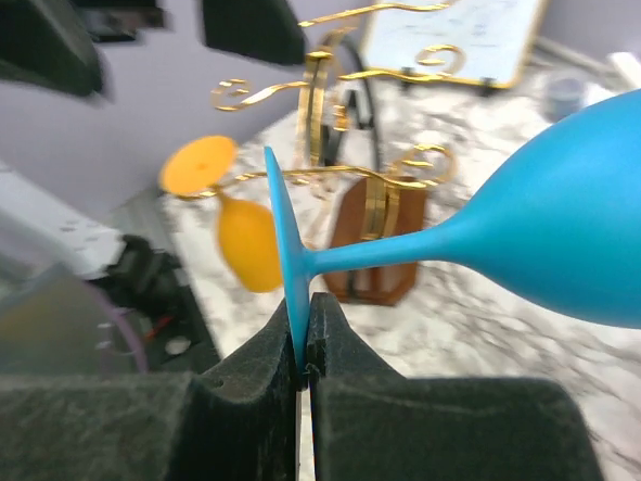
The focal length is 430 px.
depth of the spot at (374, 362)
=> 85 mm.
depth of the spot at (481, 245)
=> 128 mm.
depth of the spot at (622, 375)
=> 433 mm.
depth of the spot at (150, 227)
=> 788 mm.
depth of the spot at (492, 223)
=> 126 mm.
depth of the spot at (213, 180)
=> 367 mm.
